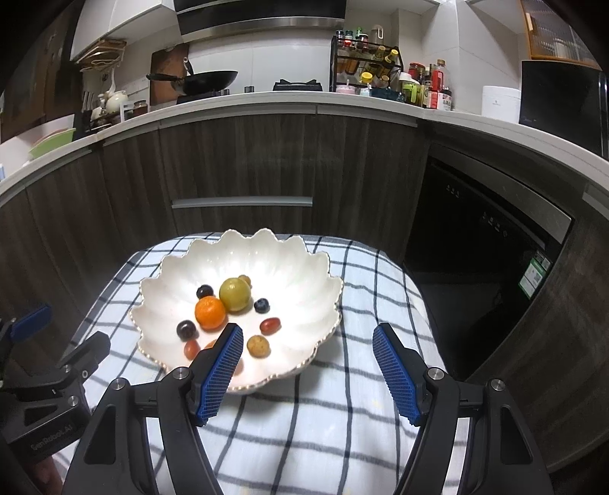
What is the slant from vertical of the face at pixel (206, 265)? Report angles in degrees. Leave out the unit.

38

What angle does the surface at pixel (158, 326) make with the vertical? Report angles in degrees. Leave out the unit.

34

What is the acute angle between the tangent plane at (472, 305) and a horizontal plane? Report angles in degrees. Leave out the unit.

89

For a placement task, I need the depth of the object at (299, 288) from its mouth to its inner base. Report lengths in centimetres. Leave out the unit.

6.0

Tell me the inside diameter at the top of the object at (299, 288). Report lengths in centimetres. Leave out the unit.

26.7

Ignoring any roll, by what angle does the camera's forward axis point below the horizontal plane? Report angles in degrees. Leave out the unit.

33

